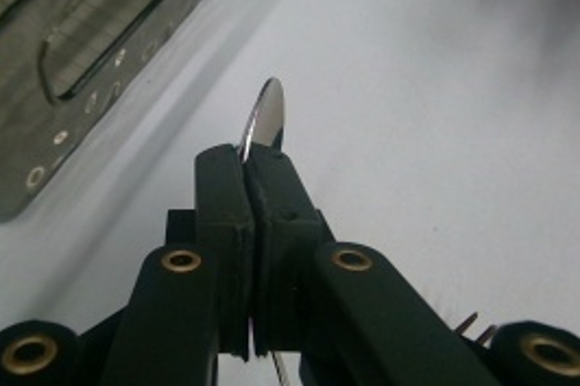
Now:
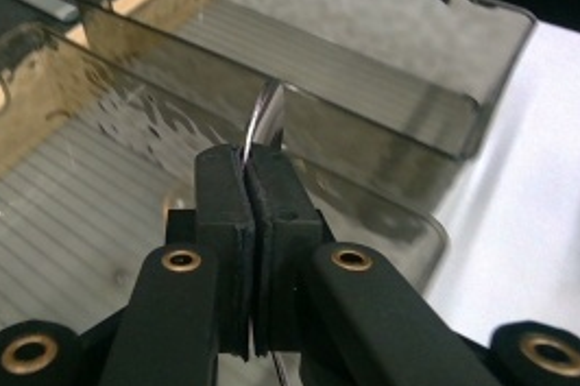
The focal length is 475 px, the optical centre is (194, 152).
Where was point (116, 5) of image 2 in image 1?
out of view
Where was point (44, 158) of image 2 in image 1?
out of view
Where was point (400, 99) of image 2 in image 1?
out of view
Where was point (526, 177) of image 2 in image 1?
out of view
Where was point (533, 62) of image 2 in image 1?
out of view
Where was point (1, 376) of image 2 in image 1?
on the gripper
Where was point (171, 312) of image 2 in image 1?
on the gripper
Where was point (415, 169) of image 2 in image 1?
out of view
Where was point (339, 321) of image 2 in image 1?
on the gripper
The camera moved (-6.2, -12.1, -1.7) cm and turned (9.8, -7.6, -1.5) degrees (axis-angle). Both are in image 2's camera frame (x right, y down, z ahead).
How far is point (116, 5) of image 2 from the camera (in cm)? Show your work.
Match in image 1: out of view, so can't triangulate
Depth by eye ≈ 35.5 cm
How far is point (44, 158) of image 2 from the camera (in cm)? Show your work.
Match in image 1: out of view, so can't triangulate
Depth by eye ≈ 31.7 cm
